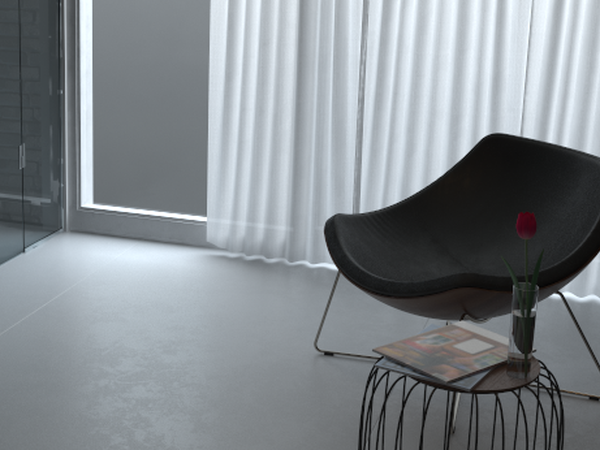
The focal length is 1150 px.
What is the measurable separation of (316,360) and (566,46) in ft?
4.85

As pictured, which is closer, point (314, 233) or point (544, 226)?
point (544, 226)

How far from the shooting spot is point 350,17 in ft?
14.1

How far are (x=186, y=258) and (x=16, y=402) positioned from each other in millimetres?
1443

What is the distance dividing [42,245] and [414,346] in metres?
2.50

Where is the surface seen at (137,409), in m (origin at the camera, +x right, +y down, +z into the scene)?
(-0.46, 0.52, 3.25)

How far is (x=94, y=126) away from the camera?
4824mm

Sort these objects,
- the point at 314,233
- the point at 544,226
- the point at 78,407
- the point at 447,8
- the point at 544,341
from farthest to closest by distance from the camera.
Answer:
1. the point at 314,233
2. the point at 447,8
3. the point at 544,341
4. the point at 544,226
5. the point at 78,407

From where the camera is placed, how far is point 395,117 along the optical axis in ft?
14.2

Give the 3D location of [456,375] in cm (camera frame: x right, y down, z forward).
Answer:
(33, 32, 244)

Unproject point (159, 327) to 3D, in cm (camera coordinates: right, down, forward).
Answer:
(-47, 34, 387)

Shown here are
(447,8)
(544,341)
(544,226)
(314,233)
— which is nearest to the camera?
(544,226)

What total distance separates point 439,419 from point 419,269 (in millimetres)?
527

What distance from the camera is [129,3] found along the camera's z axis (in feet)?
15.2

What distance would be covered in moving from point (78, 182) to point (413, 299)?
2147 millimetres

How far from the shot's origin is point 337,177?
14.6ft

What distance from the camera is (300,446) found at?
121 inches

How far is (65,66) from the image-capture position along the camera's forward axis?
4710 mm

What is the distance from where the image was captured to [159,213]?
15.8 ft

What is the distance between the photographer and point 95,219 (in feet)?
16.0

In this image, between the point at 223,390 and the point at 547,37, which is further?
the point at 547,37

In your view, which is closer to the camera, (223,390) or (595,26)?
(223,390)

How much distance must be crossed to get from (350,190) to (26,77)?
4.37ft
